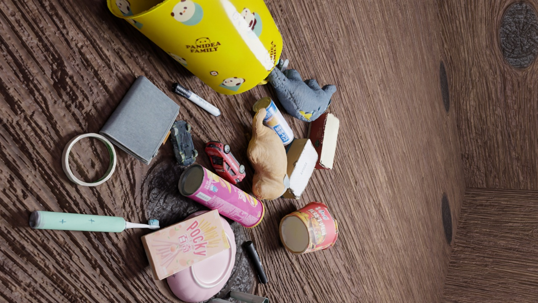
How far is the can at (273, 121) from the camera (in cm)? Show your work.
Edges: (257, 100), (291, 141)
Physical size ~ 13.8 cm
Apparent size = sqrt((291 - 257)**2 + (141 - 100)**2) = 53 px
Focal length ~ 390 px
Distance = focal length * physical size / apparent size = 390 * 13.8 / 53 = 101.5 cm
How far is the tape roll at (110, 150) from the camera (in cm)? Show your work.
Edges: (61, 159), (116, 159)
Physical size ~ 8.9 cm
Apparent size = 116 - 61 = 55 px
Distance = focal length * physical size / apparent size = 390 * 8.9 / 55 = 63.1 cm
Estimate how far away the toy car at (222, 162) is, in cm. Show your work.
Edges: (209, 141), (240, 181)
Physical size ~ 11.1 cm
Apparent size = sqrt((240 - 209)**2 + (181 - 141)**2) = 51 px
Distance = focal length * physical size / apparent size = 390 * 11.1 / 51 = 84.9 cm
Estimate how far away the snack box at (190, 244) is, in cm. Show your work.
Edges: (147, 258), (224, 230)
Physical size ~ 15.7 cm
Apparent size = sqrt((224 - 147)**2 + (258 - 230)**2) = 82 px
Distance = focal length * physical size / apparent size = 390 * 15.7 / 82 = 74.7 cm
